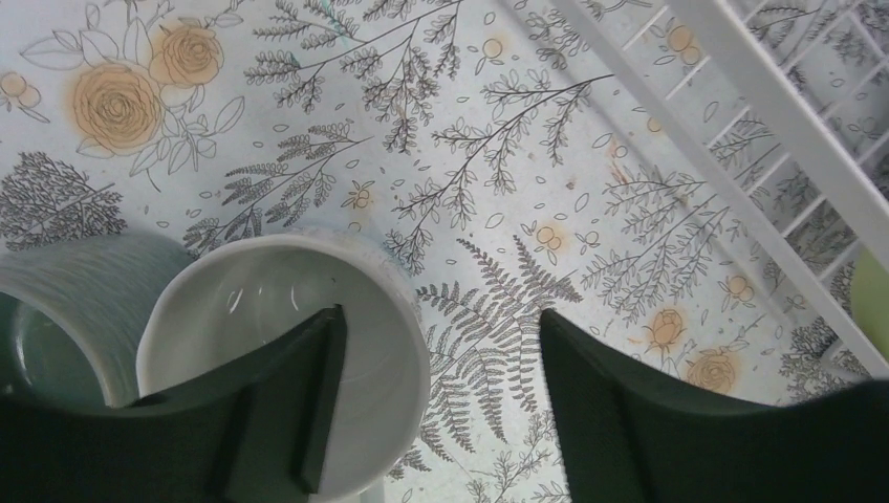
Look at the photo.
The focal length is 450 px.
Moving straight from the camera at a steady speed, which of the ribbed grey mug at (x=82, y=287) or the white mug at (x=263, y=282) would be reached sooner?
Answer: the ribbed grey mug
To stop the white mug at (x=263, y=282) from being pushed sideways into the ribbed grey mug at (x=82, y=287), which side of the white mug at (x=263, y=282) should a stopper go on, left or right, as the camera sees it?
Answer: left
Would taping a card over the right half of the image leave the white mug at (x=263, y=282) mostly uncovered?
Answer: yes
After exchanging the positions of the white mug at (x=263, y=282) and the ribbed grey mug at (x=82, y=287), would the camera see the ribbed grey mug at (x=82, y=287) as the nearer of the two?
Answer: no
